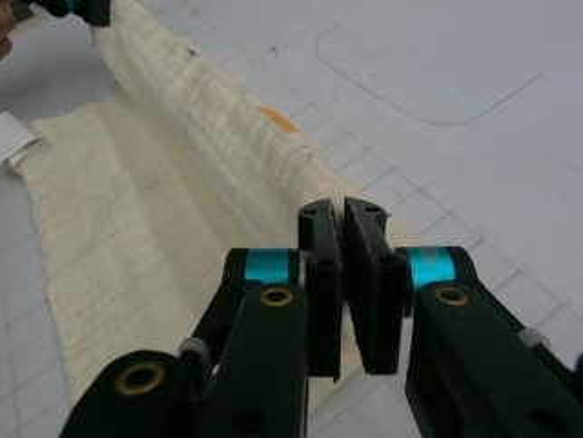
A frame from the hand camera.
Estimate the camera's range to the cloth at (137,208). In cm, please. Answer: Around 23.8cm.
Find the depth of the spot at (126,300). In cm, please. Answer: It's 20.1cm away.
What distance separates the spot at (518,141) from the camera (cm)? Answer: Around 19.8cm.
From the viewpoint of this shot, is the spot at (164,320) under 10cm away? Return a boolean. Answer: false
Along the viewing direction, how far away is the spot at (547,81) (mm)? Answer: That's 216mm.
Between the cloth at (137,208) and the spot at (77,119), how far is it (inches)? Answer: Close to 5.2in.
